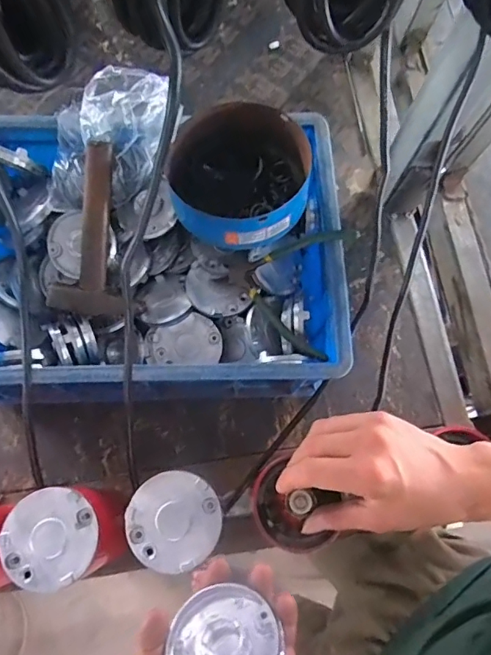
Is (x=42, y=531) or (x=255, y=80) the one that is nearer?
(x=42, y=531)

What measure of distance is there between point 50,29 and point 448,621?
31.99 inches

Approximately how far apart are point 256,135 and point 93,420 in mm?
374

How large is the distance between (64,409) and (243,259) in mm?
278

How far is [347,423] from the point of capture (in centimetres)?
36.0

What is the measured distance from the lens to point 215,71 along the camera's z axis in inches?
28.49

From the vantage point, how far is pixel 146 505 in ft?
1.27

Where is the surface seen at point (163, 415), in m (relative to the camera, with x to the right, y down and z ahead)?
(-0.098, 0.106, 0.574)

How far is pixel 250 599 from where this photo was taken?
0.32 m

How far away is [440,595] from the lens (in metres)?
0.42

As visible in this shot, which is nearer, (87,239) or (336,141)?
(87,239)

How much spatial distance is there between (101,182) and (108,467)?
1.042 ft

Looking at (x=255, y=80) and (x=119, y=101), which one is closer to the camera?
(x=119, y=101)

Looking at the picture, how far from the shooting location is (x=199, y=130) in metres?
0.50

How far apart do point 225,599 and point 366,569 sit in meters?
0.26

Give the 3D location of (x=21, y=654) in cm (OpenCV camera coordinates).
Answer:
(-56.3, 81.8, 120.2)

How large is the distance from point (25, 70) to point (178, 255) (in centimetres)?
28.4

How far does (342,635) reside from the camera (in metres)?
0.47

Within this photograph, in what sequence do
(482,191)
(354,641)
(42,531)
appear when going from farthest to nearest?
(482,191) > (354,641) > (42,531)

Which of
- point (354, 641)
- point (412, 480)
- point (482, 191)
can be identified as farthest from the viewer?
point (482, 191)

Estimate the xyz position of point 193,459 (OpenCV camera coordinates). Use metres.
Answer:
(-0.062, 0.158, 0.573)

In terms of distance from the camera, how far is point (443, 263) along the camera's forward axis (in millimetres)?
683

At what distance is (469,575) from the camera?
0.42 meters
